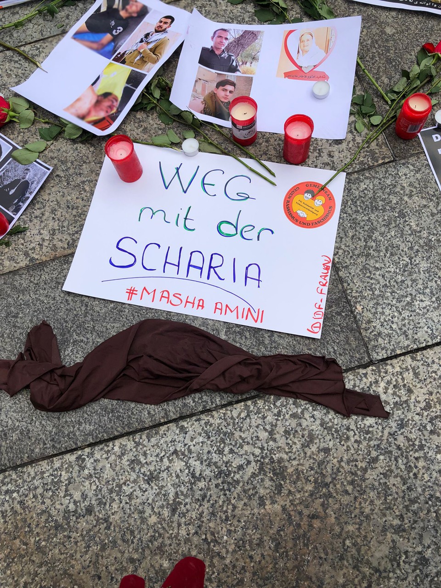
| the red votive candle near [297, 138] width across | 4.6cm |
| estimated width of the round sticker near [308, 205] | 9.2cm |
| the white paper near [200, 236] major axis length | 44.3cm |
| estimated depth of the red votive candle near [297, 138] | 101.5cm |
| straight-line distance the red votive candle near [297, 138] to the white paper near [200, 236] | 24.0cm |
